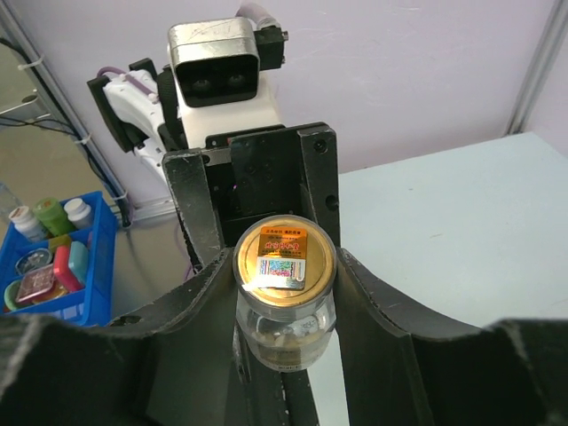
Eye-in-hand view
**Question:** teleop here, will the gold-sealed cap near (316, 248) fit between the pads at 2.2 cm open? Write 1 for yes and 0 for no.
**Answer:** 0

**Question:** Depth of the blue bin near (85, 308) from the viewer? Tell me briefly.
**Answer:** Roughly 57.5 cm.

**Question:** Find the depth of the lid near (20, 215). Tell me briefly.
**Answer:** Approximately 72.6 cm.

